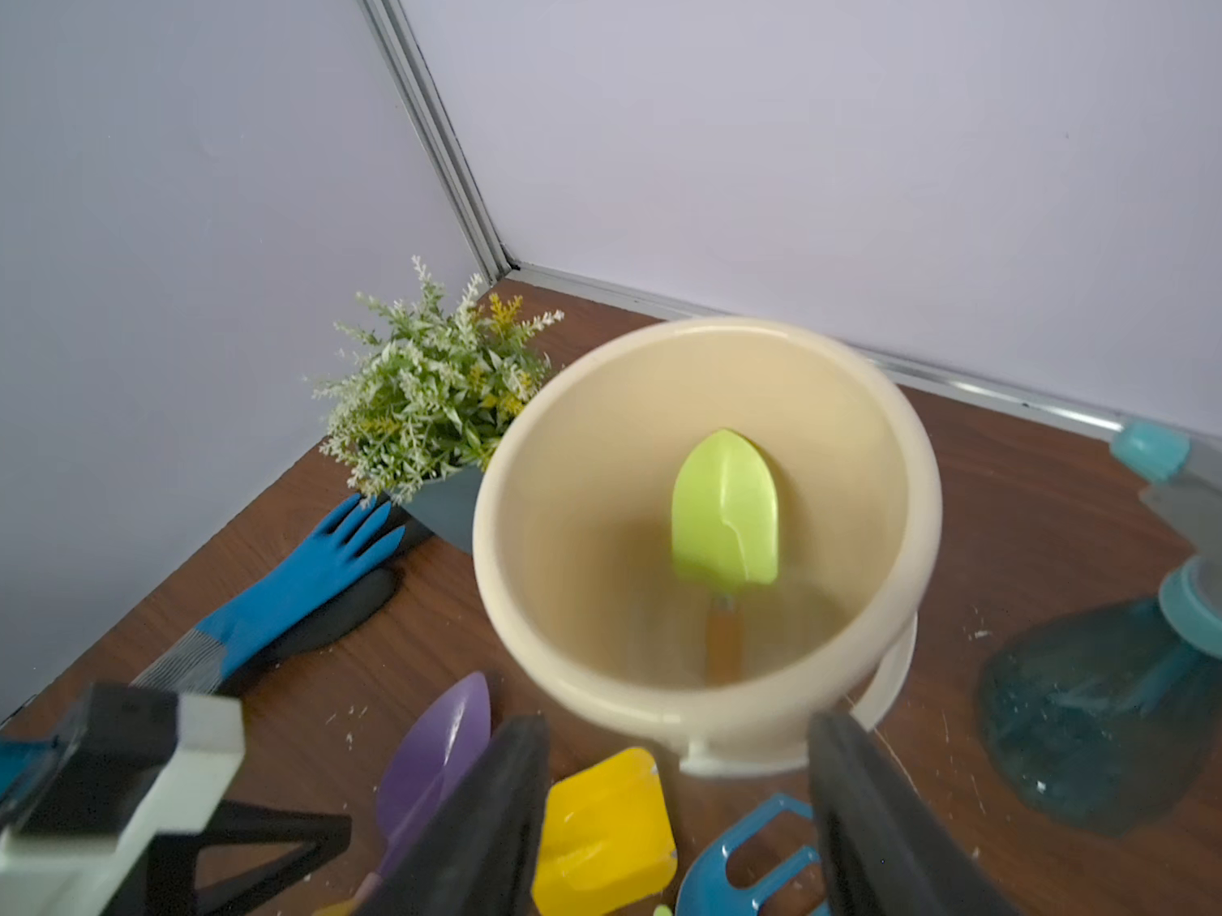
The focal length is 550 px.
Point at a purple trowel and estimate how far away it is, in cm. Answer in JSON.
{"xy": [446, 738], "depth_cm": 38.5}
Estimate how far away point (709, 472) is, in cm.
36.3
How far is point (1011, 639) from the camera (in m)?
0.374
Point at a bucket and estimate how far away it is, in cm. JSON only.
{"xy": [846, 505], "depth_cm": 29.2}
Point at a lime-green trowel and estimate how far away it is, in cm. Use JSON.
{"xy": [722, 495], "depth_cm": 36.0}
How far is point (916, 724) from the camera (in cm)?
34.9
